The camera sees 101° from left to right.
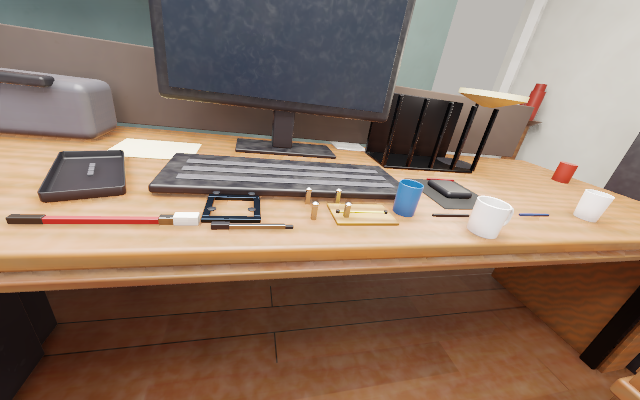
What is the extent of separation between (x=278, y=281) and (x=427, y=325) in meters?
0.79

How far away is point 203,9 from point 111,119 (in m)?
0.53

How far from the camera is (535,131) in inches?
90.17

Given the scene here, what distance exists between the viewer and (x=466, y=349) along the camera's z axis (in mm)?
1228

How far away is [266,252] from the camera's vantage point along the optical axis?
500mm

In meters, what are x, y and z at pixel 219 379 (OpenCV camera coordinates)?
(-0.366, 0.654, 0.966)

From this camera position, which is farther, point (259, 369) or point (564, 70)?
point (564, 70)

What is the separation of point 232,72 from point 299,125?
1.308ft

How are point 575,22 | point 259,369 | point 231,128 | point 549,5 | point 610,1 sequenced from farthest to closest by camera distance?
point 549,5
point 575,22
point 610,1
point 231,128
point 259,369

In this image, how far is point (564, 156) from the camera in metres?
2.08

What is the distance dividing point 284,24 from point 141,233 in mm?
772

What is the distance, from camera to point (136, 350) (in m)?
1.02

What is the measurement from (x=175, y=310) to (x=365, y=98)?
4.043 feet

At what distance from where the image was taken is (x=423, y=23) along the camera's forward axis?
187.0cm

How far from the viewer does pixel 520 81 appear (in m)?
2.43

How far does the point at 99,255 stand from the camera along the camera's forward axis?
1.410ft

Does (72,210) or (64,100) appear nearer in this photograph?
(72,210)

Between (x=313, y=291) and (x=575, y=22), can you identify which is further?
(x=575, y=22)

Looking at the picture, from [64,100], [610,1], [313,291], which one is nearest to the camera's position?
[64,100]

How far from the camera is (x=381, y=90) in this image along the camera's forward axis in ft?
3.40

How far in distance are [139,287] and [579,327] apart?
215.1 centimetres

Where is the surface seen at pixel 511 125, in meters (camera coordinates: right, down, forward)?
(1.078, -0.420, 1.494)

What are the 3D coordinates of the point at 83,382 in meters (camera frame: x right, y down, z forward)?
(-0.801, 0.618, 0.899)
